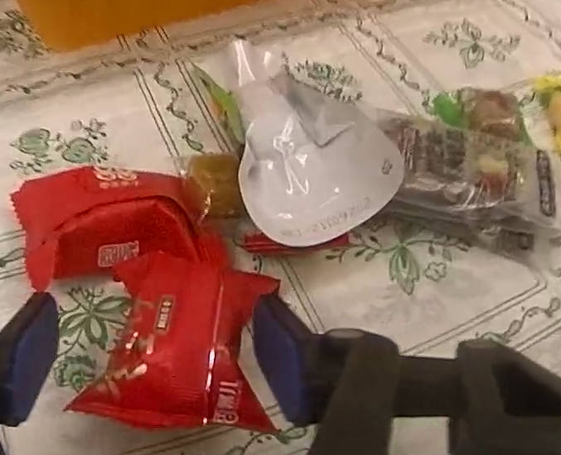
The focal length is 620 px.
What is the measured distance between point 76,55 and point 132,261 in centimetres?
12.5

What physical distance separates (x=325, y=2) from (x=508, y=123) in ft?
0.380

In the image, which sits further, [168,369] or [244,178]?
[244,178]

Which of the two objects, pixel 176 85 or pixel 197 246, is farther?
pixel 176 85

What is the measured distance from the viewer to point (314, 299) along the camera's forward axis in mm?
196

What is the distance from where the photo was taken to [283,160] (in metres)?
0.188

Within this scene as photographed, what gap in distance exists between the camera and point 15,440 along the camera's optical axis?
0.516 feet

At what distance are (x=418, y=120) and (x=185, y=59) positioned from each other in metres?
0.107

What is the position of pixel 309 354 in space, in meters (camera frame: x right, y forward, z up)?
(0.005, 0.105, -0.022)

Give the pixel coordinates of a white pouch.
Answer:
(314, 171)

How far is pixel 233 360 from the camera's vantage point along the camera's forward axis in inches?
5.88

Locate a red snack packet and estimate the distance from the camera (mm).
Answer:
(173,361), 145 mm

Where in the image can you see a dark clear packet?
(480, 171)

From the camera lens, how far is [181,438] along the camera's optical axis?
164mm

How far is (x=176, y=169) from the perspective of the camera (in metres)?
0.221

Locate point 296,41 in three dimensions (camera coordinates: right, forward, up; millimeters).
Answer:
(9, 273, 84)

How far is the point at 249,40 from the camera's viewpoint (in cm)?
27.0

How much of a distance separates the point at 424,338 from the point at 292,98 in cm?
9.3

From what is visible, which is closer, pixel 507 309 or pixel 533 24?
pixel 507 309

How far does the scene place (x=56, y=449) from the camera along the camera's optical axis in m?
0.158
